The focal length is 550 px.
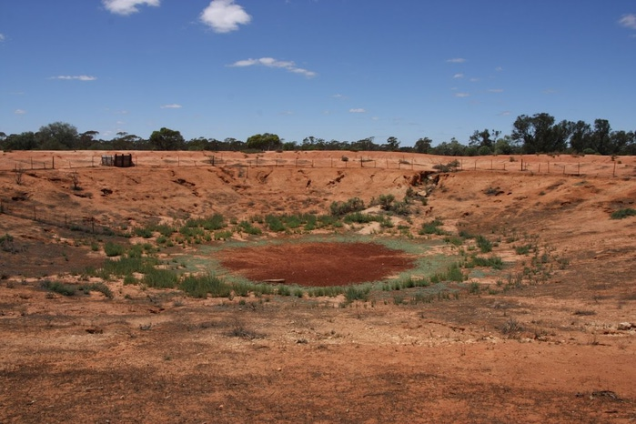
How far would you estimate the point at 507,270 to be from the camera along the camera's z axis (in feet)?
69.1

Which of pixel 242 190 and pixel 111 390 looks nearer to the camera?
pixel 111 390

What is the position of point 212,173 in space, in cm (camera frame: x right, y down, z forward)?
(-772, -283, 4044)

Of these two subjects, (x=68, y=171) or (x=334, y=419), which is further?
(x=68, y=171)

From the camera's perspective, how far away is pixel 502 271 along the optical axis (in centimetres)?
2102

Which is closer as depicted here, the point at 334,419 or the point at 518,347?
the point at 334,419

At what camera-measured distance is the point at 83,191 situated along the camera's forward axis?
32969 millimetres

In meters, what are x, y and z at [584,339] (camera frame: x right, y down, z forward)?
(5.10, 2.45, 10.58)

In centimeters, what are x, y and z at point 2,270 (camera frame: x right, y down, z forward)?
(-1050, 195, 1838)

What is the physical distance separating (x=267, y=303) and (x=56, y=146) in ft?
145

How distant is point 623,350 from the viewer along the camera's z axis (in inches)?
385

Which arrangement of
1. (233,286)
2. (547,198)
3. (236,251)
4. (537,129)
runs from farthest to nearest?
(537,129) → (547,198) → (236,251) → (233,286)

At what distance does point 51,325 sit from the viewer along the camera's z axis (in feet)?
38.1

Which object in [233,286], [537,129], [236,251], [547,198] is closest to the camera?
[233,286]

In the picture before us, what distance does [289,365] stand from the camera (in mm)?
9398

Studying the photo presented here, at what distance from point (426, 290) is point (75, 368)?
12013mm

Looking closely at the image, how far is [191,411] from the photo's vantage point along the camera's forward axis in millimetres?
7465

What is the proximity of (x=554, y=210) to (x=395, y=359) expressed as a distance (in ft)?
79.5

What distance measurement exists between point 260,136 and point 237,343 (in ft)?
199

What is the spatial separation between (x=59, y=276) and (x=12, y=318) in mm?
6993

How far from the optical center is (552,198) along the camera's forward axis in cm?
3198

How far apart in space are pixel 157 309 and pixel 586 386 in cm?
1015

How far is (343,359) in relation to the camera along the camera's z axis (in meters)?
9.73
